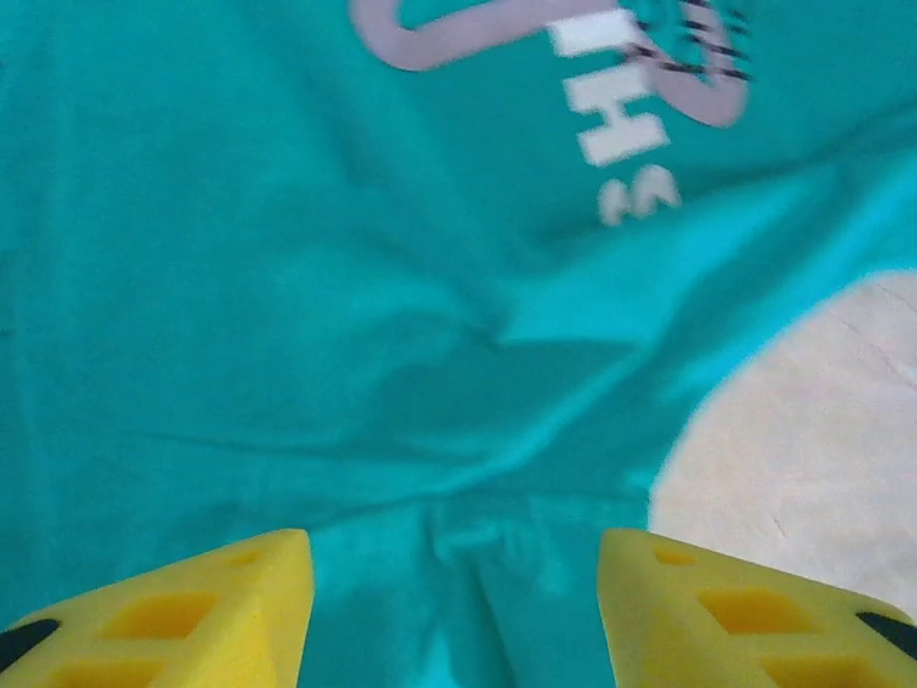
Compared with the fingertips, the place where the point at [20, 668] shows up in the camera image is lower.
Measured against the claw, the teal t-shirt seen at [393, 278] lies left.
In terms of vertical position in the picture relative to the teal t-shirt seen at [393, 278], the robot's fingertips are further down.
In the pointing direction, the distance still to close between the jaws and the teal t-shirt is 7.6 centimeters.
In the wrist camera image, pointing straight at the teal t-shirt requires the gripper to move up.
